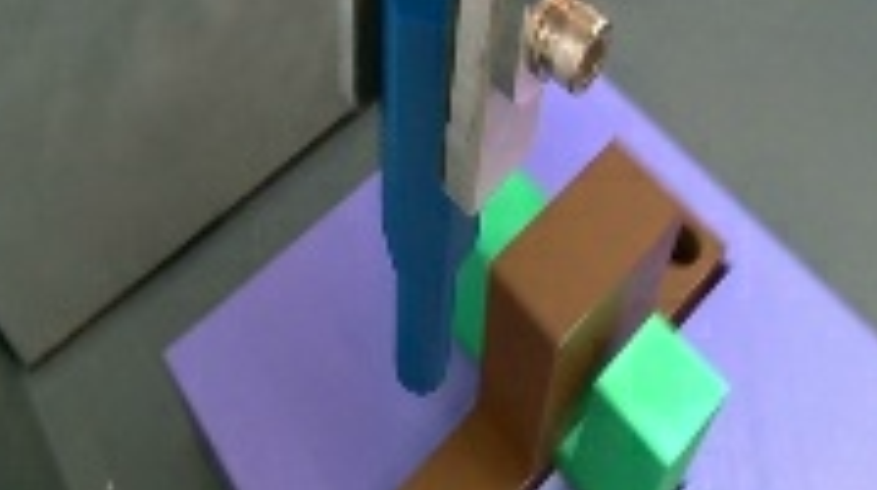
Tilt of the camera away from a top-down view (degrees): 38 degrees
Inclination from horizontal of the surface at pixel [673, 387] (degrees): 2 degrees
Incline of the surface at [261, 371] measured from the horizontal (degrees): 1 degree
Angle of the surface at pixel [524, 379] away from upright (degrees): 1 degree
